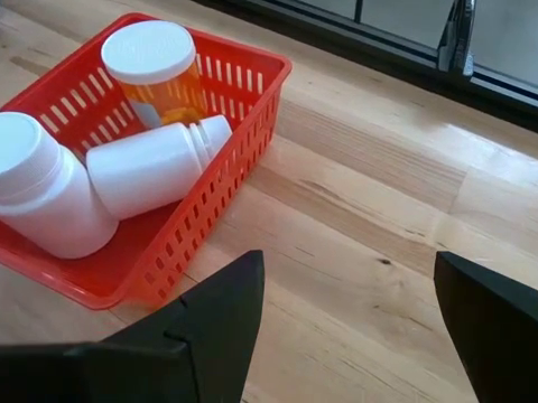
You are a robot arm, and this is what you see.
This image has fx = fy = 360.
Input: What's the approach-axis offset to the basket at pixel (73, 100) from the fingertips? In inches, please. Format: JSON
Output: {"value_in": 4.2}
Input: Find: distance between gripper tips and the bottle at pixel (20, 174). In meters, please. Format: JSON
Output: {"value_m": 0.134}
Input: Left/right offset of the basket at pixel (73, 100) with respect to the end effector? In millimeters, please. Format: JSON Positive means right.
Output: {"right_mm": -146}
